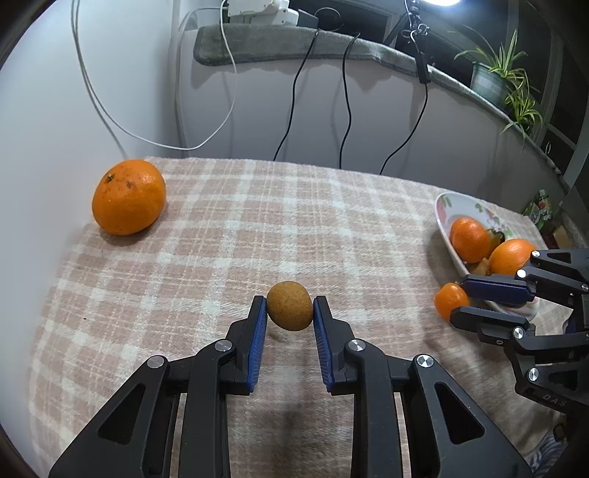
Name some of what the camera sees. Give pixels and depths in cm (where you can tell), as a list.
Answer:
- small brown round fruit (290, 306): 10.6 cm
- grey-covered ledge (331, 48)
- table (294, 227): 19.0 cm
- large orange (128, 197): 13.6 cm
- potted plant (497, 77)
- tangerine (450, 300): 11.5 cm

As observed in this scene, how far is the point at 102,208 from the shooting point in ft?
0.427

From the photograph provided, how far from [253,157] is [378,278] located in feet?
1.220

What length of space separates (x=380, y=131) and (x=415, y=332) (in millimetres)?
402

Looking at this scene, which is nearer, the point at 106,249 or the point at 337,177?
the point at 106,249

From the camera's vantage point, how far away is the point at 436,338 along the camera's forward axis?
0.133 meters

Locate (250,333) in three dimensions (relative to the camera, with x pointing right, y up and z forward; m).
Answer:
(-0.016, -0.037, 0.088)

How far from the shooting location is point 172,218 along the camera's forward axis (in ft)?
0.600

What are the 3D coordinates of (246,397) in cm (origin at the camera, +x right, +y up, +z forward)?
(-2.4, -8.2, 9.9)

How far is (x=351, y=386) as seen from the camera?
0.213 ft

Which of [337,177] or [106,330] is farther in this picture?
[337,177]

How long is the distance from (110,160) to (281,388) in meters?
0.293

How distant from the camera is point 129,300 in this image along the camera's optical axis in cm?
12.5

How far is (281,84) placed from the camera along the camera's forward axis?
1.073ft

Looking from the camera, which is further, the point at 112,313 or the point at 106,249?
the point at 106,249

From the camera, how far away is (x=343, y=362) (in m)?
0.072

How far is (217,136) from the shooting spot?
397 mm

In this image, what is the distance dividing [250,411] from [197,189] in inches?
7.85
